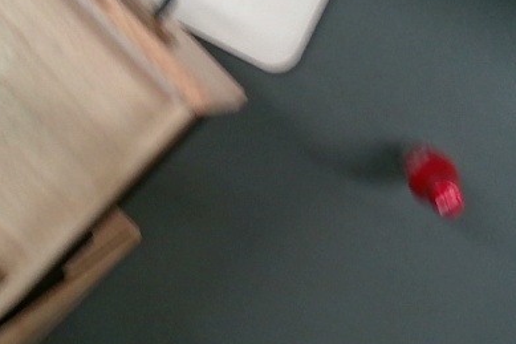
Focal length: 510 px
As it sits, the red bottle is 188 millimeters tall.
